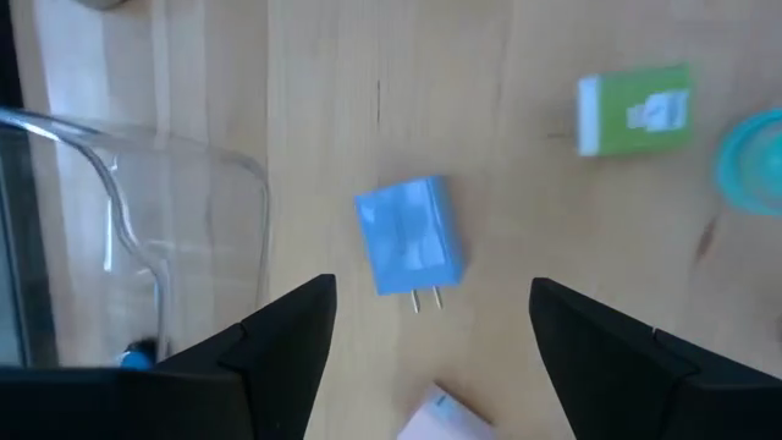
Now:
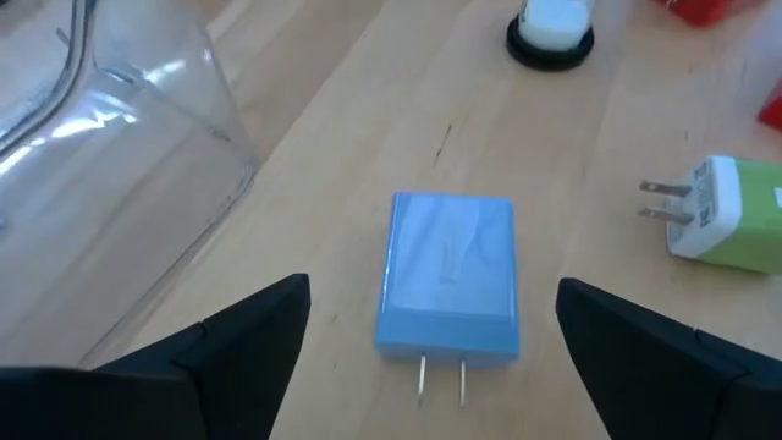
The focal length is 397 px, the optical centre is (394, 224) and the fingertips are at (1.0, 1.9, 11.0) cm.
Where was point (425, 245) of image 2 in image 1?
[384, 231]
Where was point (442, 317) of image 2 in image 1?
[410, 272]
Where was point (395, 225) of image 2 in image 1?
[361, 224]
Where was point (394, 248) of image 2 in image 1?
[367, 241]
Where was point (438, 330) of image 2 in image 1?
[411, 279]
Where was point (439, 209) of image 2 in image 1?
[383, 204]
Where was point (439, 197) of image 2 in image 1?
[380, 193]
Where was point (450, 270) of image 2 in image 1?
[404, 243]
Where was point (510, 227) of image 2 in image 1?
[431, 201]
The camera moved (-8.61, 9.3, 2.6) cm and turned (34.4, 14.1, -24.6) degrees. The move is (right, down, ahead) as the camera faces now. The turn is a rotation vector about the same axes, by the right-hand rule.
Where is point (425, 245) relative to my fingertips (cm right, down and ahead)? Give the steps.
In image 1: (384, 231)
Lens distortion: small
Corrected for the turn = (384, 231) rotated by (-34.4, -14.1, 24.6) degrees = (206, 473)
Disparity in y = 473 − 245 = 228 px
Pixels from centre = 473 − 224 = 249 px
Depth = (focal length × move down − pixels from centre × move ahead) / disparity = (397 × 9.3 − 249 × 2.6) / 228 = (3692.1 − 647.4) / 228 = 3044.7 / 228 = 13.4 cm
Right of the camera = (x − centre x) × depth / focal length = (425 − 394) × 13.4 / 397 = 1.0 cm
Down from the camera = (y − centre y) × depth / focal length = (245 − 224) × 13.4 / 397 = 0.7 cm
Offset = (right, down, depth) − fingertips = (1.0, 0.7, 13.4) − (1.0, 1.9, 11.0) = (0.0, -1.2, 2.4) cm
Would closing now pinch that exact spot? no
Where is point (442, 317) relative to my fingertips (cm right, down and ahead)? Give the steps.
In image 1: (410, 272)
Lens distortion: small
Corrected for the turn = (410, 272) rotated by (-34.4, -14.1, 24.6) degrees = (206, 549)
Disparity in x = 206 − 442 = -236 px
Pixels from centre = 206 − 394 = -188 px
Depth = (focal length × move right − pixels from centre × move ahead) / disparity = (397 × (-8.61) − (-188) × 2.6) / (-236) = (-3418.17 − (-488.8)) / (-236) = -2929.37 / (-236) = 12.4 cm
Right of the camera = (x − centre x) × depth / focal length = (442 − 394) × 12.4 / 397 = 1.5 cm
Down from the camera = (y − centre y) × depth / focal length = (317 − 224) × 12.4 / 397 = 2.9 cm
Offset = (right, down, depth) − fingertips = (1.5, 2.9, 12.4) − (1.0, 1.9, 11.0) = (0.5, 1.0, 1.4) cm
Would closing now pinch that exact spot? maybe
